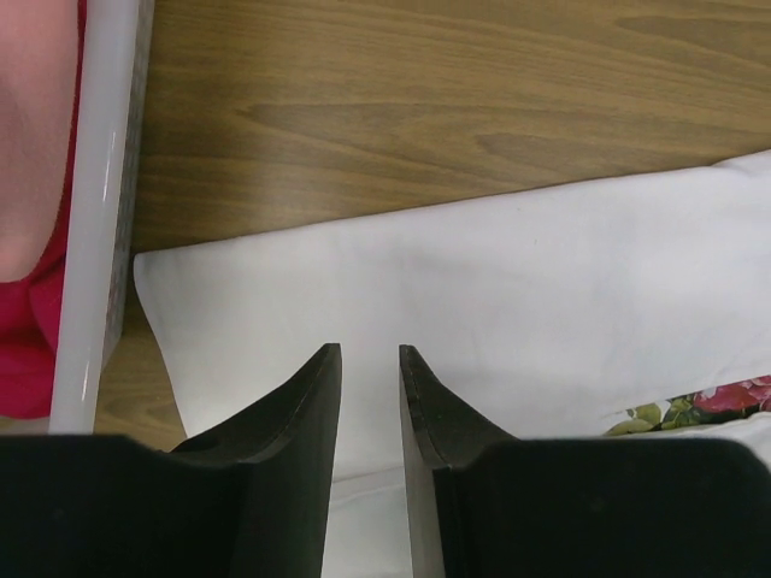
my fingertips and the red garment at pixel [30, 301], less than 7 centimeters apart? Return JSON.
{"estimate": false}
